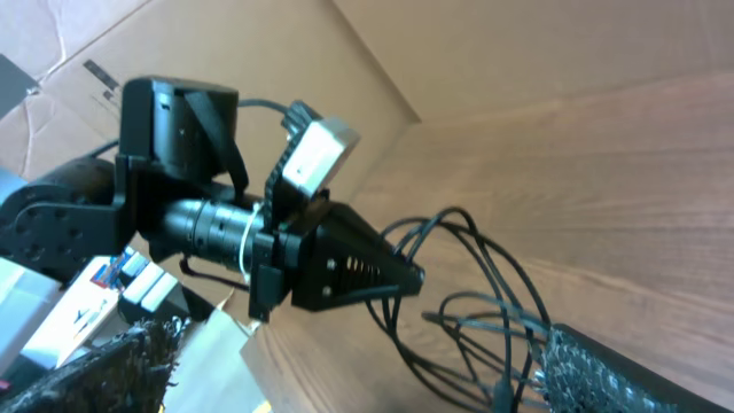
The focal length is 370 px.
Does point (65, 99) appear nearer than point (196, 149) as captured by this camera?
No

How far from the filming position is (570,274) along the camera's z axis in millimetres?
479

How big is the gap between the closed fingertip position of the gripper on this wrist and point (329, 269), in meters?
0.151

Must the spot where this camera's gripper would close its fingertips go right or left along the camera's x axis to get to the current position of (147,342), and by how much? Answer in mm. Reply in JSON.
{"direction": "left", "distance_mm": 48}

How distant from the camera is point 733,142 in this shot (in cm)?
45.1

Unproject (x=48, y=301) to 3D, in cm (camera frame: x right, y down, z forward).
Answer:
(-21.9, 6.7, 25.5)

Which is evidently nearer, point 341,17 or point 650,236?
point 650,236

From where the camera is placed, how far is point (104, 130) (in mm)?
792

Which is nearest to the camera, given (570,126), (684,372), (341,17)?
(684,372)

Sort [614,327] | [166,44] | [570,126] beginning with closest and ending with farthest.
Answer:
[614,327]
[570,126]
[166,44]

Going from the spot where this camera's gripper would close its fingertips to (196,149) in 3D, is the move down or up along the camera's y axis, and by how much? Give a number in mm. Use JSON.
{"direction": "up", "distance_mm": 71}

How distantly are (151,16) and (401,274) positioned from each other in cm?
88.4

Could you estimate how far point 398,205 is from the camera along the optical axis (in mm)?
887

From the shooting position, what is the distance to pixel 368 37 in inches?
38.30

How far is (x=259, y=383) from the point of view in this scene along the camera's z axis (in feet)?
2.592

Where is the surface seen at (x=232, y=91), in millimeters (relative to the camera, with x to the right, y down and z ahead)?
(-90, -78, 254)

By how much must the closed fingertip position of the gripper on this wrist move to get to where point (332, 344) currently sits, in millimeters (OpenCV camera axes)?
(-61, 234, 618)

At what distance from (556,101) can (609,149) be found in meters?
0.209

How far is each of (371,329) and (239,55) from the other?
715 millimetres

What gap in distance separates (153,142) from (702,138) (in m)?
0.630

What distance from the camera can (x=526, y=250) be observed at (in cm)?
55.2

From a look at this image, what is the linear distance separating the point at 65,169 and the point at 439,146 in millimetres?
802

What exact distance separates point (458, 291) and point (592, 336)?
0.205m

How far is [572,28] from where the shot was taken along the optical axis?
2.044ft

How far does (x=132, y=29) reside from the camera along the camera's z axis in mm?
800

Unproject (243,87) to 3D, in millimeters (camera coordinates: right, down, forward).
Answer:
(-300, -291, 925)

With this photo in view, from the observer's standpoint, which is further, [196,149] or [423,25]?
[423,25]
